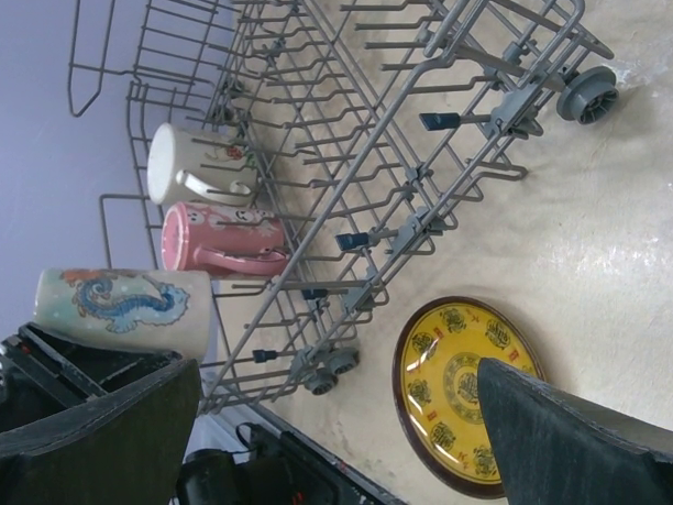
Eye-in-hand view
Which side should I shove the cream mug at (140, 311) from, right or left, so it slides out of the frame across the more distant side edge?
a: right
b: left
b
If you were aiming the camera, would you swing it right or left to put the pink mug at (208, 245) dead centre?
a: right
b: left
b
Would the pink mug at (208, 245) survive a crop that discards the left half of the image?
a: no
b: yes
a
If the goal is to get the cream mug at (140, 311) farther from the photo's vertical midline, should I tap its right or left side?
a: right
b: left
a
